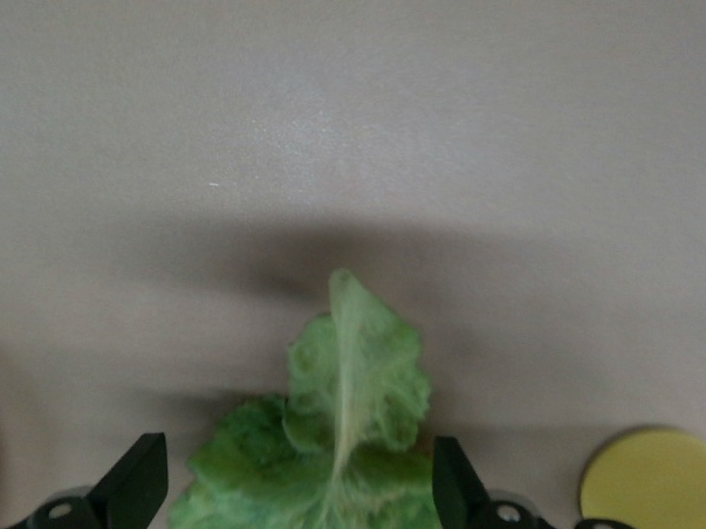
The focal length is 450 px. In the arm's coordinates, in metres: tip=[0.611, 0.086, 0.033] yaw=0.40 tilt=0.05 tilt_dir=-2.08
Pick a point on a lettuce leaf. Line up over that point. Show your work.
Lettuce leaf: at (331, 468)
Going straight down, the gripper lands at: (309, 420)
Error right in the picture ≈ 0.009 m
Error up in the picture ≈ -0.020 m
Picture right, in the arm's axes = (cos(yaw), sin(yaw)) = (cos(0.40), sin(0.40)) = (0.921, 0.389)
Picture up, in the arm's axes = (-sin(yaw), cos(yaw)) = (-0.389, 0.921)
Move = error right * picture right + error up * picture up = 0.009 * (0.921, 0.389) + (-0.020) * (-0.389, 0.921) = (0.016, -0.015) m
Goal = tip + move = (0.611, 0.086) + (0.016, -0.015) = (0.627, 0.071) m
Distance to move = sqrt(0.016^2 + (-0.015)^2) = 0.022 m
Lined up before the move (within 0.02 m)? 0.022 >= 0.02, so no
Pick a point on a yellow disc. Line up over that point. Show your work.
Yellow disc: at (642, 480)
Going straight down, the gripper lands at: (309, 420)
Error right in the picture ≈ 0.144 m
Error up in the picture ≈ -0.034 m
Picture right, in the arm's axes = (cos(yaw), sin(yaw)) = (cos(0.40), sin(0.40)) = (0.921, 0.389)
Picture up, in the arm's axes = (-sin(yaw), cos(yaw)) = (-0.389, 0.921)
Move = error right * picture right + error up * picture up = 0.144 * (0.921, 0.389) + (-0.034) * (-0.389, 0.921) = (0.146, 0.025) m
Goal = tip + move = (0.611, 0.086) + (0.146, 0.025) = (0.757, 0.111) m
Distance to move = sqrt(0.146^2 + 0.025^2) = 0.148 m
Lined up before the move (within 0.02 m)? 0.148 >= 0.02, so no
